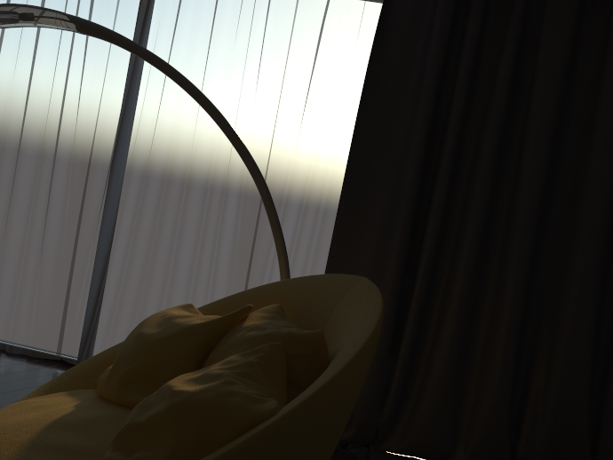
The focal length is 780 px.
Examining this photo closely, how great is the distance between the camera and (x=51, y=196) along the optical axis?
16.3 ft

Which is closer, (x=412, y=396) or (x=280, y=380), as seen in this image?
(x=280, y=380)

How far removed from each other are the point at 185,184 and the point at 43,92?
1.06m

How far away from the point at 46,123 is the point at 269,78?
1403mm

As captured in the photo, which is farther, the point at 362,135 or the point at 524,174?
the point at 362,135

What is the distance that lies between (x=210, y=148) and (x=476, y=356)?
1984 mm

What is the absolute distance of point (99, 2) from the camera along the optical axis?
16.3 feet

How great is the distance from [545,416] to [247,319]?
1.92 m

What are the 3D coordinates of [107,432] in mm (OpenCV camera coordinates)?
(-569, 591, 2366)

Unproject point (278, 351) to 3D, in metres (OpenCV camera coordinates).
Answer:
(-0.08, 0.36, 2.34)

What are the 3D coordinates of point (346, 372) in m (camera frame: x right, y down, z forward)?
(0.10, 0.37, 2.02)

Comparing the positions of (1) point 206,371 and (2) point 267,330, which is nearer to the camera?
(1) point 206,371

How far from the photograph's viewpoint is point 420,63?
4027 mm

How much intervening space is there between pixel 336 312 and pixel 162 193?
243 cm

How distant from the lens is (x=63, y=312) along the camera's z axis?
4.97 metres

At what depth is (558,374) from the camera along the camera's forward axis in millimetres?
3766

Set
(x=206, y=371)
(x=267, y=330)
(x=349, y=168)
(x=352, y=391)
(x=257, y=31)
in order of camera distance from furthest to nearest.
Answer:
(x=257, y=31) > (x=349, y=168) > (x=267, y=330) > (x=206, y=371) > (x=352, y=391)

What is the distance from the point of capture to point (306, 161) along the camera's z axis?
4.56 m

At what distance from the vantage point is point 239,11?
473 centimetres

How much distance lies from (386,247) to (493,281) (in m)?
0.59

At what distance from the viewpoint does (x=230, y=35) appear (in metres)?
4.75

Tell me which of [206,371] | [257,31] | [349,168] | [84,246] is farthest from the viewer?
[84,246]

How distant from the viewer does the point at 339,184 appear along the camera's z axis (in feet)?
14.7
